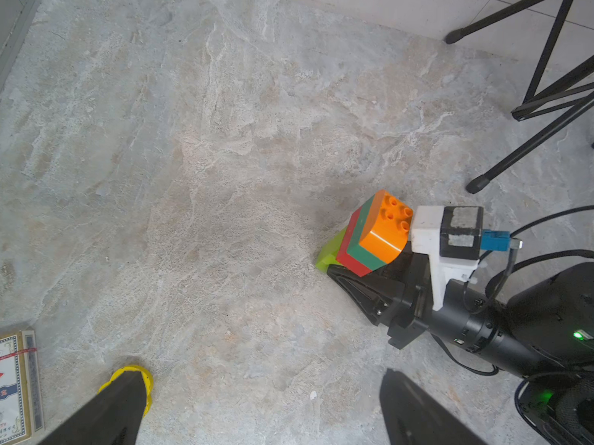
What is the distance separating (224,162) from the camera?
0.33 metres

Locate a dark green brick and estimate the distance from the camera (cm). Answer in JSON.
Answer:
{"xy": [372, 260], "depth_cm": 23.6}

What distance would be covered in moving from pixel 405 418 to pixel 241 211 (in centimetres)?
26.3

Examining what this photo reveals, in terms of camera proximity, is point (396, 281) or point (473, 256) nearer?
point (473, 256)

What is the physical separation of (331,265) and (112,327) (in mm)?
242

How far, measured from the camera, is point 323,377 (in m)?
0.28

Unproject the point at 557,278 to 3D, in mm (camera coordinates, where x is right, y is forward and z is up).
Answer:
(206, 233, -42)

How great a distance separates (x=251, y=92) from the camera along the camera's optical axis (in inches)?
14.34

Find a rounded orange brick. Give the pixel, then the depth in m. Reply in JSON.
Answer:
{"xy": [383, 232], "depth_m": 0.222}

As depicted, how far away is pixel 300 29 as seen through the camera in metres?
0.43

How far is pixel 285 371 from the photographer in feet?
0.89

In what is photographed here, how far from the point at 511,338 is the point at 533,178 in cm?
32.6

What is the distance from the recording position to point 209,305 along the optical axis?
0.882 ft

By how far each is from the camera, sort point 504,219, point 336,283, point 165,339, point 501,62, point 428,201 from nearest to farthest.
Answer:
point 165,339
point 336,283
point 428,201
point 504,219
point 501,62

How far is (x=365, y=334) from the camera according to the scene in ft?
1.02

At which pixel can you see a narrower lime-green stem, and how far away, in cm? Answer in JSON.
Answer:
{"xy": [327, 254], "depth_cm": 29.6}

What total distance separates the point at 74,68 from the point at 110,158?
0.424 feet

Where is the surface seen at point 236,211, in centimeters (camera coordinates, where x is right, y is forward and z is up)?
(-7.7, 31.2, 1.2)

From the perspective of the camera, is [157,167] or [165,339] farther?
[157,167]

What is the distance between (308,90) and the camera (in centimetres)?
39.4
